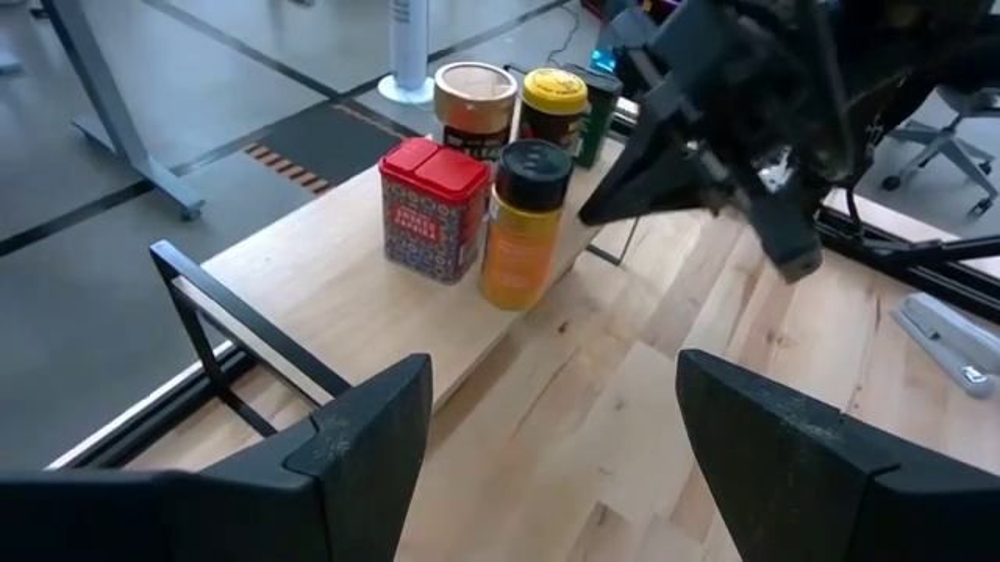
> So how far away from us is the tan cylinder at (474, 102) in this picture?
13.3 in
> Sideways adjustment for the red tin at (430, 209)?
Left 2.3 in
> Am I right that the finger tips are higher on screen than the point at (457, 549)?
Yes
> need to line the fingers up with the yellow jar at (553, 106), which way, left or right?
Right
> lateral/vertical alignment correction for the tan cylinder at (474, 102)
Left 1.2 in / up 2.2 in
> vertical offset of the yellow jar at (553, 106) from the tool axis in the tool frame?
Up 2.0 in
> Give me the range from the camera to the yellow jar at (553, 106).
14.4 in
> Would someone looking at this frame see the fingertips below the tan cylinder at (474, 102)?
Yes
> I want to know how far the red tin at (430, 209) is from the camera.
12.8 in
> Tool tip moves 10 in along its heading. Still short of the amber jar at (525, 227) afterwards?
No
